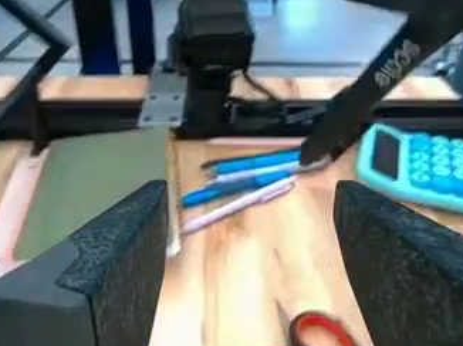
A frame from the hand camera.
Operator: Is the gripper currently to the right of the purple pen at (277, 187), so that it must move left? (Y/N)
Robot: N
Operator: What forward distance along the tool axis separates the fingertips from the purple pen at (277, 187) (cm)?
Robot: 32.3
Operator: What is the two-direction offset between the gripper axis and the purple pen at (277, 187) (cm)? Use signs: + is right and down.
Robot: 5.4, 16.8
